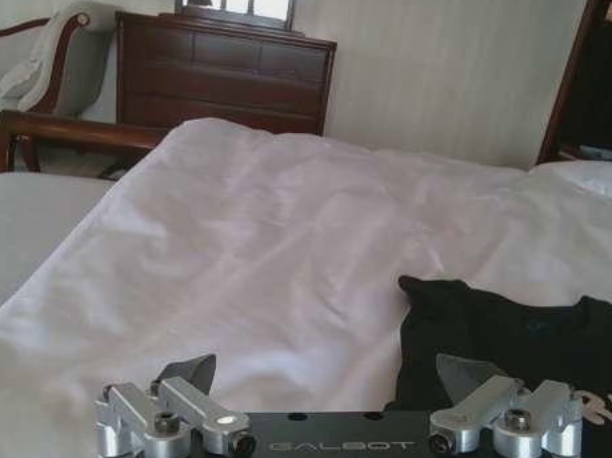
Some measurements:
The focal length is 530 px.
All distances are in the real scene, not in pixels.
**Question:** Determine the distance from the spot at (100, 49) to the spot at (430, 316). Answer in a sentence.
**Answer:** Taking depth into account, the spot at (100, 49) and the spot at (430, 316) are 9.1 feet apart.

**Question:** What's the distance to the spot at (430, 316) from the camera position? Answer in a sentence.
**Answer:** The estimated depth of the spot at (430, 316) from the camera is 1.7 feet.

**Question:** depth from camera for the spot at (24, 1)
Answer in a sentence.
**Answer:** From the viewpoint of this photo, the spot at (24, 1) is 10.0 feet away.

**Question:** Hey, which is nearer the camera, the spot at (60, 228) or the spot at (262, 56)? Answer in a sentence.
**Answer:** Between the spot at (262, 56) and the spot at (60, 228), the nearer to the camera turns out to be the spot at (60, 228).

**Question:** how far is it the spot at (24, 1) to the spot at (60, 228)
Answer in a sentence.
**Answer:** distance from the spot at (24, 1) to the spot at (60, 228) is roughly 8.6 feet

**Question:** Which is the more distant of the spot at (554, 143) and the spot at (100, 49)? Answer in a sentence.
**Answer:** Between the spot at (554, 143) and the spot at (100, 49), the greater distance from the camera belongs to the spot at (554, 143).

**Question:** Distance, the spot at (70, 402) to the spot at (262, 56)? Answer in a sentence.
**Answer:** Measured point to point, the spot at (70, 402) and the spot at (262, 56) are 8.8 feet apart.

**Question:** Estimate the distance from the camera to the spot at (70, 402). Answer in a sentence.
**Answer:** The estimated depth of the spot at (70, 402) from the camera is 1.1 feet.

